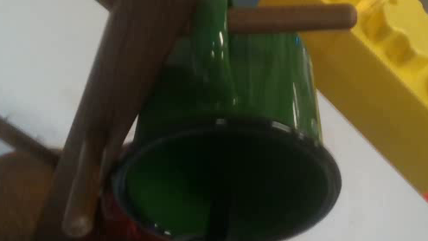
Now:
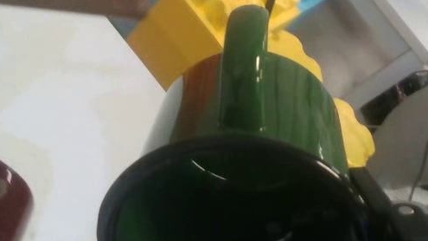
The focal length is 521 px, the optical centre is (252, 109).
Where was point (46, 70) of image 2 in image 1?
hidden
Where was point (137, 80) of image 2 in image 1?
hidden
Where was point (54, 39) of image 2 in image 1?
hidden
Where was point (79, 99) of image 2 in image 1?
hidden
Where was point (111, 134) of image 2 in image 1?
hidden
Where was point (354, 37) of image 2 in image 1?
out of view
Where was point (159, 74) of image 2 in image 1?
hidden
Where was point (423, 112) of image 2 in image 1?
out of view
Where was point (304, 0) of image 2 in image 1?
out of view
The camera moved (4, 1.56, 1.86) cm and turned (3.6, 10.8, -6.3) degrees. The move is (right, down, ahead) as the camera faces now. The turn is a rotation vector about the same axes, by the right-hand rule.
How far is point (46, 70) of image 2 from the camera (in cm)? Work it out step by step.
Match in image 1: hidden, so can't triangulate
Depth ≈ 47.3 cm
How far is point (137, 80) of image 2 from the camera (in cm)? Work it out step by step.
Match in image 1: hidden, so can't triangulate
Depth ≈ 53.7 cm
